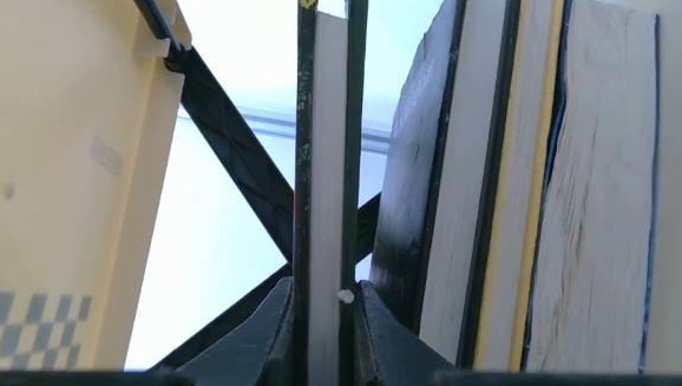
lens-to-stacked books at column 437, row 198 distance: 141 mm
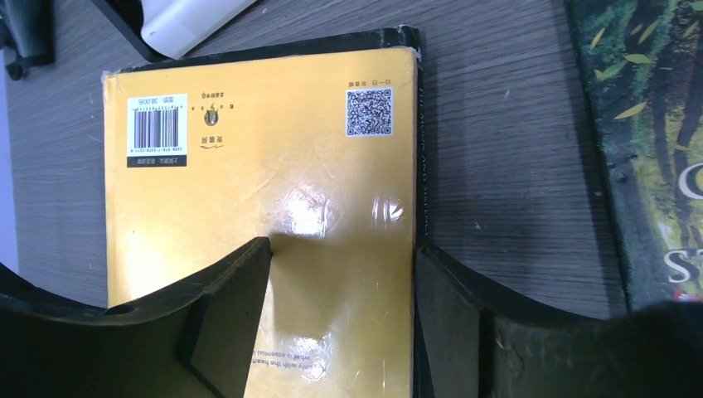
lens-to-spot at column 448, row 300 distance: 101 mm
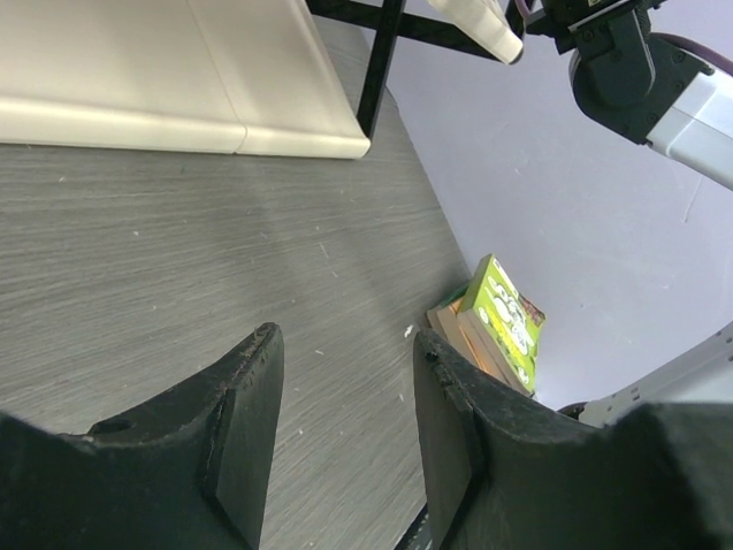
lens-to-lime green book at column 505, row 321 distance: 652 mm
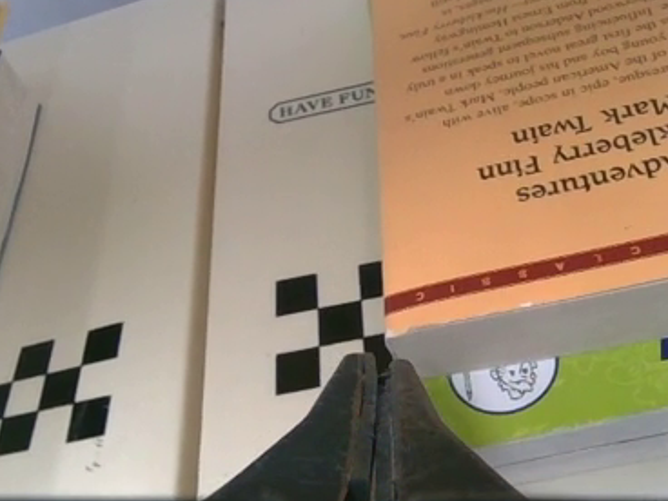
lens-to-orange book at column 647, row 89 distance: 161 mm
